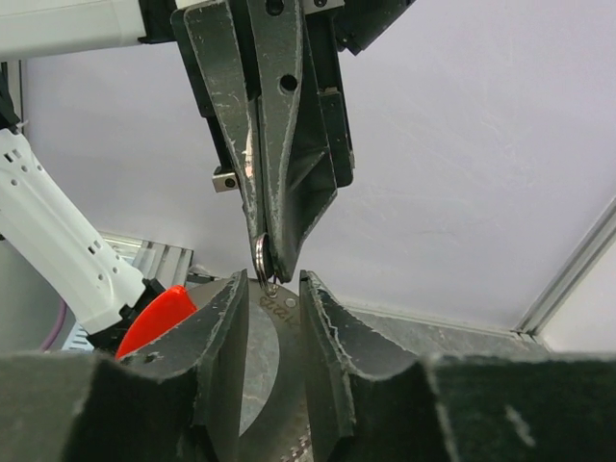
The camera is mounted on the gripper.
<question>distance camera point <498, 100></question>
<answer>It's about 65.9 centimeters away.</answer>
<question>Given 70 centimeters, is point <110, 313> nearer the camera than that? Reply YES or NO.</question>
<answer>YES.</answer>
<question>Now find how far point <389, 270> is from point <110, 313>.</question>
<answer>55.6 centimeters or so.</answer>
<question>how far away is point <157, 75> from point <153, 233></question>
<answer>About 27.2 centimeters.</answer>
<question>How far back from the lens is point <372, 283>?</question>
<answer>Its depth is about 82.6 centimeters.</answer>
